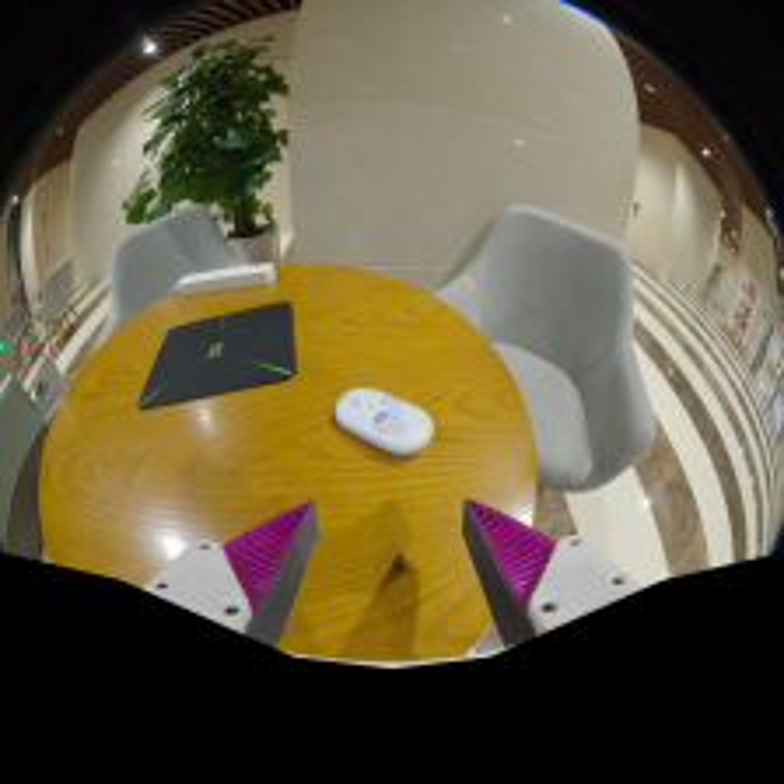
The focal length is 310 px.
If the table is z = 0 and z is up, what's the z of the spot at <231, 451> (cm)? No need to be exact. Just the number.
0

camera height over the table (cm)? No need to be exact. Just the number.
27

